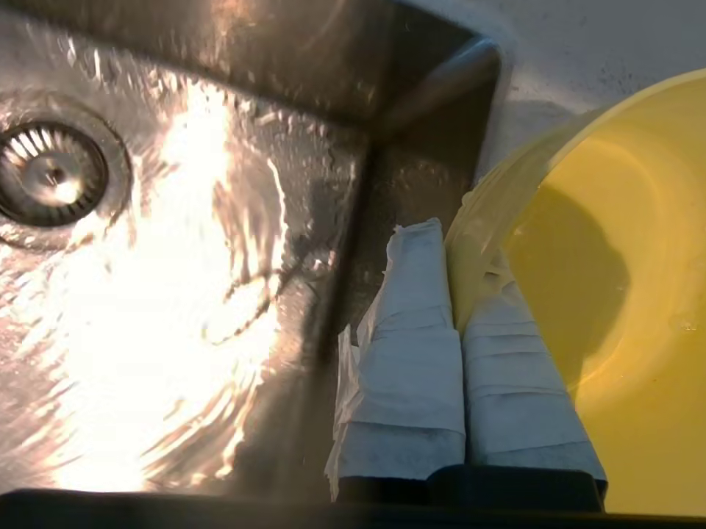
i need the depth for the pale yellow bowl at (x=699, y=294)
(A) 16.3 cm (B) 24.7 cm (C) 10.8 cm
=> (A)
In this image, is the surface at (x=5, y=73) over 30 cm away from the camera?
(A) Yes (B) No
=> (A)
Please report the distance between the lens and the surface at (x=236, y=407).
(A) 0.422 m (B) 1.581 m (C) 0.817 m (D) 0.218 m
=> (A)
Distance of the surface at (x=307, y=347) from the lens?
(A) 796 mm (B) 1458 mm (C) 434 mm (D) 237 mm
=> (C)
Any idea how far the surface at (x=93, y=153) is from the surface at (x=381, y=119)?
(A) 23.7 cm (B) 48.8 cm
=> (A)
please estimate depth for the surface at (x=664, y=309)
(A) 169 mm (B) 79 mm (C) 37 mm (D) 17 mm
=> (A)
